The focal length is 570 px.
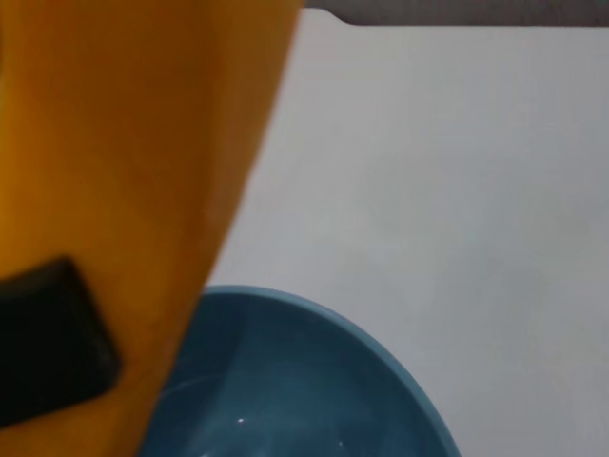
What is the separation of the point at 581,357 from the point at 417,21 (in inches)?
12.97

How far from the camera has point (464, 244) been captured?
0.325m

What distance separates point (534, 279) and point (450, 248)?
0.047 meters

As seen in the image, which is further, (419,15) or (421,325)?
(419,15)

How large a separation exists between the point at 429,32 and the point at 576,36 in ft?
0.352

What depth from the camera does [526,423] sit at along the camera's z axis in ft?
0.865

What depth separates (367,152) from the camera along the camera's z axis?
390 millimetres

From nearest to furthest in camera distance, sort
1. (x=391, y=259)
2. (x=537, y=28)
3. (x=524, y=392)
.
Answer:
(x=524, y=392) < (x=391, y=259) < (x=537, y=28)

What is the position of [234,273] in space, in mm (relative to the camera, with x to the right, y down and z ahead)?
(-48, 28, 363)

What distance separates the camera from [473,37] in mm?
435

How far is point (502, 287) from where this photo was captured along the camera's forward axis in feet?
0.998

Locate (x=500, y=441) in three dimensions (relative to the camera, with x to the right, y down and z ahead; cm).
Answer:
(8.6, 9.5, 26.2)

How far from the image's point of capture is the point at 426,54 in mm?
438

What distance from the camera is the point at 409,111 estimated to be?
40.3 centimetres

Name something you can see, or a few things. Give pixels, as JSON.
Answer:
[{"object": "bowl", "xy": [314, 382]}, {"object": "banana", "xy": [125, 171]}]

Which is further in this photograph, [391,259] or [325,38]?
[325,38]

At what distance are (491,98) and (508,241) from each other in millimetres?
117

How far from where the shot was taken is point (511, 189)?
33.7 centimetres
